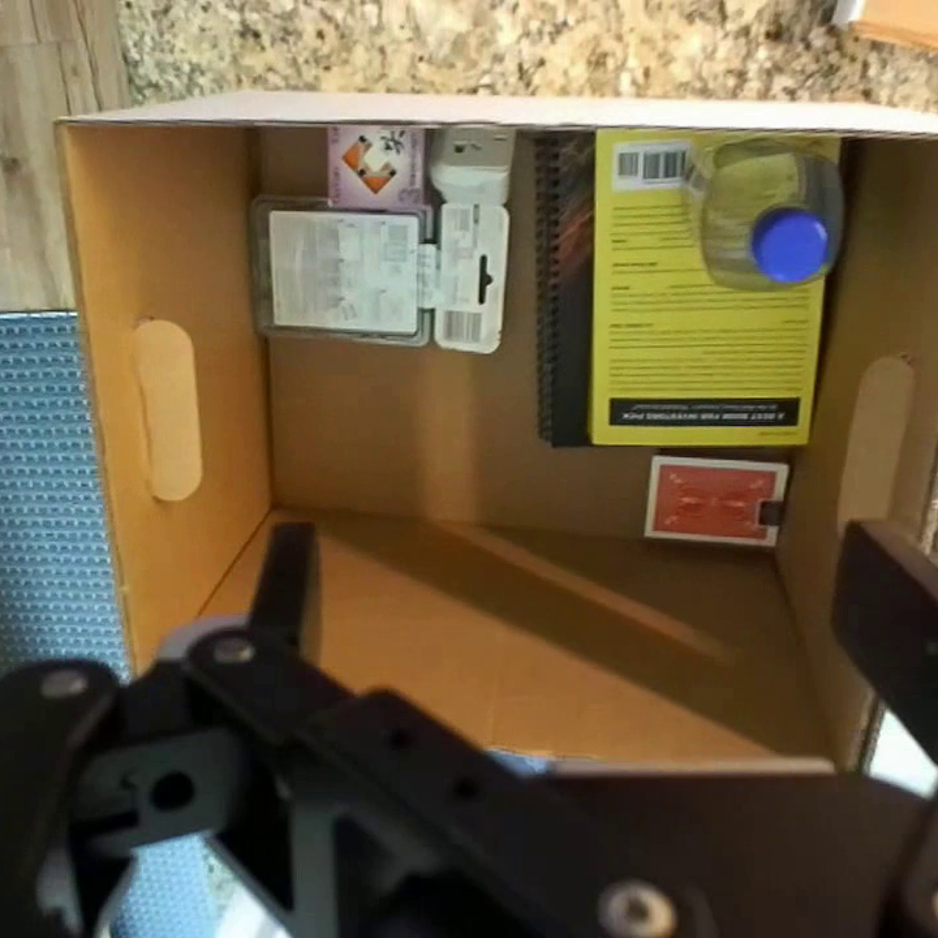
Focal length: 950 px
Out of the yellow book at (x=700, y=364) and the blue cap at (x=787, y=244), closest to the camera is the blue cap.
Between the red card deck at (x=711, y=498) and the pink pack at (x=378, y=164), the object deeper in the scene is the red card deck.
The camera sees the black spiral notebook at (x=564, y=300) at a depth of 647 mm.
The length of the red card deck at (x=711, y=498) is about 92 mm.
